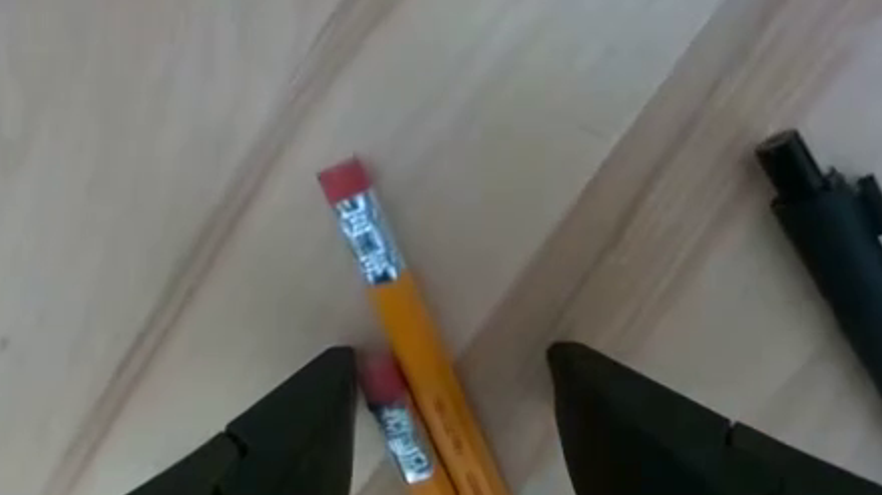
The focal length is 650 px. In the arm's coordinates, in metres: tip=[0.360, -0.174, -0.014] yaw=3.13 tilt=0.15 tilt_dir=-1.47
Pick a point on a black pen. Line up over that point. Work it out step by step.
Black pen: pixel (876, 317)
Going straight down, the gripper lands at: (450, 364)
Gap right in the picture ≈ 0.063 m
Gap up in the picture ≈ 0.011 m
Picture right, in the arm's axes = (cos(yaw), sin(yaw)) = (cos(3.13), sin(3.13)) = (-1.000, 0.012)
Picture up, in the arm's axes = (-sin(yaw), cos(yaw)) = (-0.012, -1.000)
Move = gap right × picture right + gap up × picture up = 0.063 × (-1.000, 0.012) + 0.011 × (-0.012, -1.000) = (-0.063, -0.010) m
New position = tip + move = (0.360, -0.174) + (-0.063, -0.010) = (0.297, -0.184) m
Length of the move = √((-0.063)² + (-0.010)²) = 0.064 m
Already lined up (within 0.02 m)? 0.064 ≥ 0.02, so no
